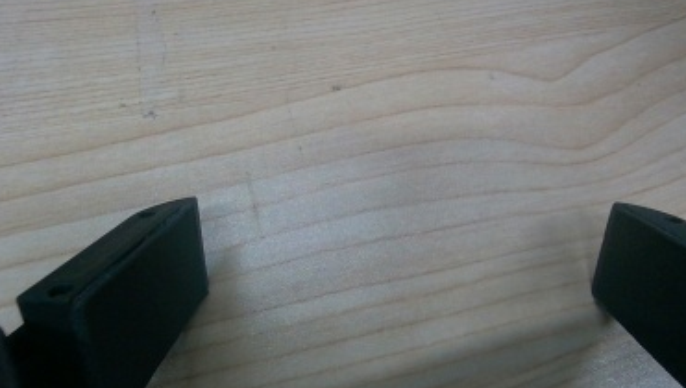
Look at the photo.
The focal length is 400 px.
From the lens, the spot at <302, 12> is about one hundred thirty-eight millimetres away.
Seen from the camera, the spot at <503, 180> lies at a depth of one hundred nine millimetres.
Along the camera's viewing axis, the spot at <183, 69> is one hundred twenty-nine millimetres out.
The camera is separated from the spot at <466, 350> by ninety-one millimetres.
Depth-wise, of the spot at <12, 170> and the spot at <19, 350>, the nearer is the spot at <19, 350>.
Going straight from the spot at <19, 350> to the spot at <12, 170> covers eighty-one millimetres.
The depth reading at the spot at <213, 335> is ninety-five millimetres.
